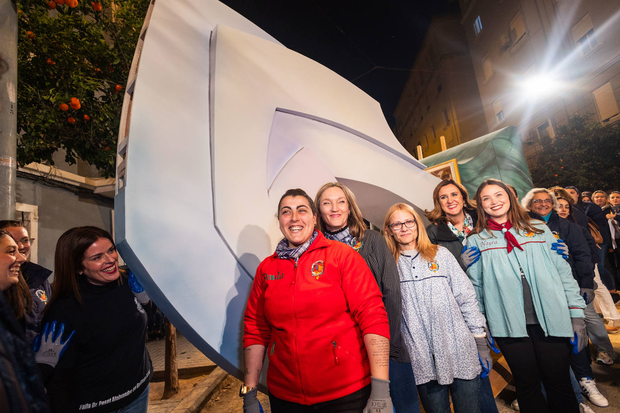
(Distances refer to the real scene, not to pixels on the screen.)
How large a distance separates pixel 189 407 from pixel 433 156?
7.82 metres

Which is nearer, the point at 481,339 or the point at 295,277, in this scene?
the point at 295,277

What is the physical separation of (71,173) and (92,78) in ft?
20.6

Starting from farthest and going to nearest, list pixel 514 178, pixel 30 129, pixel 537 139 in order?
pixel 537 139 > pixel 514 178 > pixel 30 129

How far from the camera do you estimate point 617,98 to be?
12016 millimetres

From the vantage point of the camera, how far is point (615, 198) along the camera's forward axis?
5.47 m

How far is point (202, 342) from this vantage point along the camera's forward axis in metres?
2.14

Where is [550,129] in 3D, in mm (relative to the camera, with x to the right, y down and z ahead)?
(12541, -4039, 15758)

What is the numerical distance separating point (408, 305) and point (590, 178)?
44.8ft

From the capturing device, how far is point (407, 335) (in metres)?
1.99

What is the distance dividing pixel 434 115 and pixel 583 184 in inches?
503

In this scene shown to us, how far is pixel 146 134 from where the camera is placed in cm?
213

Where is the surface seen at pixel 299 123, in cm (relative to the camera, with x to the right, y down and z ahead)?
(-12, -93, 336)

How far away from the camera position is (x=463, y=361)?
1.90m

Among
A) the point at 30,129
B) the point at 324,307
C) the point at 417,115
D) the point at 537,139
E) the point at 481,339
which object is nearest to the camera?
the point at 324,307

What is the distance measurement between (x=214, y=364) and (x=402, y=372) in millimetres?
3997

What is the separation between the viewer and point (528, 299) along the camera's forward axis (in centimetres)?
213

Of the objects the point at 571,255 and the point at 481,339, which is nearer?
the point at 481,339

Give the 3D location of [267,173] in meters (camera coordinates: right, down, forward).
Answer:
(-0.42, -0.33, 2.97)

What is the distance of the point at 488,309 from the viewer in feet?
7.28

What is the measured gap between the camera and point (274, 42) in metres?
3.68

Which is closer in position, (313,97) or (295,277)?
(295,277)

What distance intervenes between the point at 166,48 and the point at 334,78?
2.15 metres
